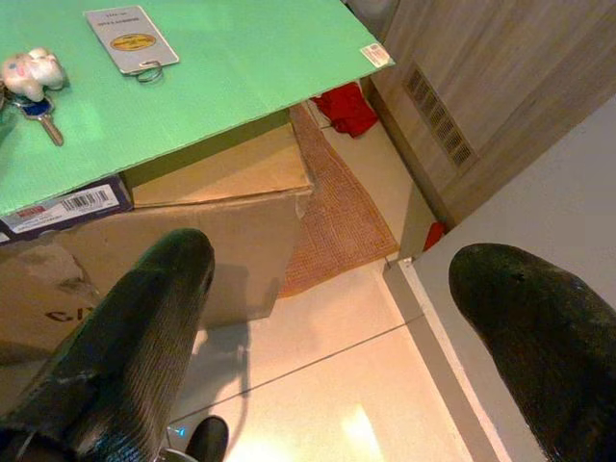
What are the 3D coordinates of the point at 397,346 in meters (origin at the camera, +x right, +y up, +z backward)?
(0.190, -0.243, -0.785)

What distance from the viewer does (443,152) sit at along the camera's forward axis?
2.727 ft

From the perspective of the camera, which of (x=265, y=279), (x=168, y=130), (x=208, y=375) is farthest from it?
(x=208, y=375)

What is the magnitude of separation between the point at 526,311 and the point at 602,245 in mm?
461

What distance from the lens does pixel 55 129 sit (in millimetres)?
276

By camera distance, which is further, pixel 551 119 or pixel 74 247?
pixel 551 119

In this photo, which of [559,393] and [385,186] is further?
[385,186]

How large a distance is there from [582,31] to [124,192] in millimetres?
606

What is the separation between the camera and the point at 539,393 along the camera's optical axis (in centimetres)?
7.2

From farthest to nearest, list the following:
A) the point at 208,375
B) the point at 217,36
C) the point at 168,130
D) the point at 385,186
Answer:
the point at 385,186 > the point at 208,375 > the point at 217,36 > the point at 168,130

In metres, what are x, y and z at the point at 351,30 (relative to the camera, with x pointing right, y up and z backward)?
(0.048, 0.195, -0.387)

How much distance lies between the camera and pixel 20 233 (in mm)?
273

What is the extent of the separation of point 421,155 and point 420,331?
1.301 feet

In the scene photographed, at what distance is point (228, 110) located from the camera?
316 mm

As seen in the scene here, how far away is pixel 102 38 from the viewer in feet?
1.055

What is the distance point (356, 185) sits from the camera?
3.068ft

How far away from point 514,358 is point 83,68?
1.150 ft

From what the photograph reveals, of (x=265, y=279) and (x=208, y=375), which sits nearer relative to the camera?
(x=265, y=279)

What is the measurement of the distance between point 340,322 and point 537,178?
459mm

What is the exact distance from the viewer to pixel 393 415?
0.725m

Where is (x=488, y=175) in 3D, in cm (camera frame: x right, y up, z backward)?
(35.3, 9.6, -73.7)

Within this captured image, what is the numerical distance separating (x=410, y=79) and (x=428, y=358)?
0.593 m

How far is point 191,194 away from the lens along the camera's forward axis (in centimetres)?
33.0
